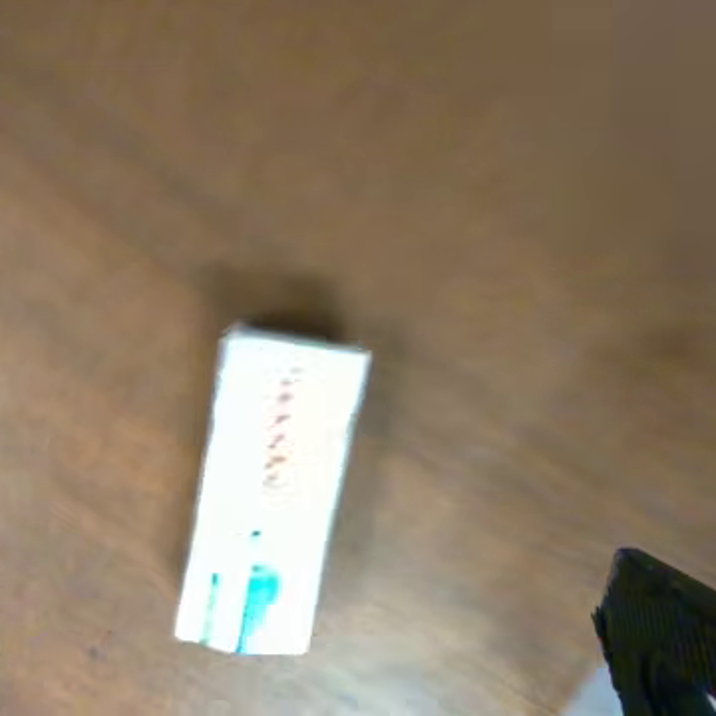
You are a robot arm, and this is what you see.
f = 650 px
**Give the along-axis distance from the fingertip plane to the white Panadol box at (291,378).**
approx. 13.4 cm

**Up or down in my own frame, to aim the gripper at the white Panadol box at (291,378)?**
down

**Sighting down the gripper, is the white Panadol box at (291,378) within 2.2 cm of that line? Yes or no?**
no

